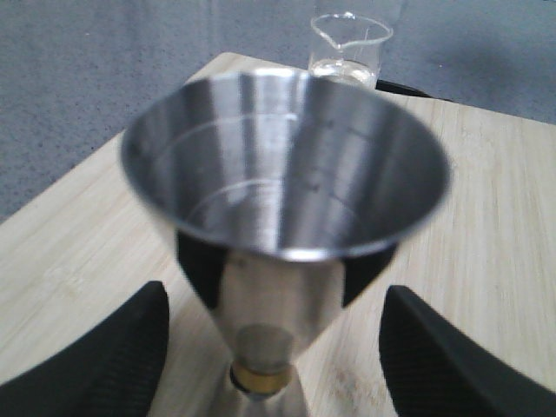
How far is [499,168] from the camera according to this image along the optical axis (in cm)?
26.4

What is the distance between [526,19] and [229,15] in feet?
1.261

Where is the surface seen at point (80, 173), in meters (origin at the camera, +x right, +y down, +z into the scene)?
(-0.105, -0.009, 0.229)

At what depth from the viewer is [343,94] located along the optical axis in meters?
0.080

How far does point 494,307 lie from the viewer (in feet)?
0.602

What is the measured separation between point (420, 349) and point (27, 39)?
43.5cm

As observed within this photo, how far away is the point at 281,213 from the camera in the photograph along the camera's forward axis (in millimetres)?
97

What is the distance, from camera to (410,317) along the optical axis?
0.099 meters

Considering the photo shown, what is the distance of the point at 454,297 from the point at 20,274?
18.2cm

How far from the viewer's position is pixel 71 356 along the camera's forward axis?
0.077 meters

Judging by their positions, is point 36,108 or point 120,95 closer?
point 36,108

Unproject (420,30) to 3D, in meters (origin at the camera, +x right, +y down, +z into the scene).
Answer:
(0.163, -0.184, 0.497)

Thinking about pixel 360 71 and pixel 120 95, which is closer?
pixel 360 71

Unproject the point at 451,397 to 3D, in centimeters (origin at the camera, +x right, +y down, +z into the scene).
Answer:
(3.1, 3.7, 7.9)

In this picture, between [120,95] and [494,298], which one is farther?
[120,95]

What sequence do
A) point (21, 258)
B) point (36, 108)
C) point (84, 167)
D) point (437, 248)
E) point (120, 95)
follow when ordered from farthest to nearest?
point (120, 95), point (36, 108), point (84, 167), point (437, 248), point (21, 258)

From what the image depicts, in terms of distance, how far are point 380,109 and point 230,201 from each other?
0.036m

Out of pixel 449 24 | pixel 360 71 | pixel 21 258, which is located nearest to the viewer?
pixel 21 258

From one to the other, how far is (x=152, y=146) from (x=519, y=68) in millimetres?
466

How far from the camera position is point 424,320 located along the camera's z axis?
94mm

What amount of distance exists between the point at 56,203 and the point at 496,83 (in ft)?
1.246

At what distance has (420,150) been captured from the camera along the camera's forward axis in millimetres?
70

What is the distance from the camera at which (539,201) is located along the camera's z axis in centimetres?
24.1
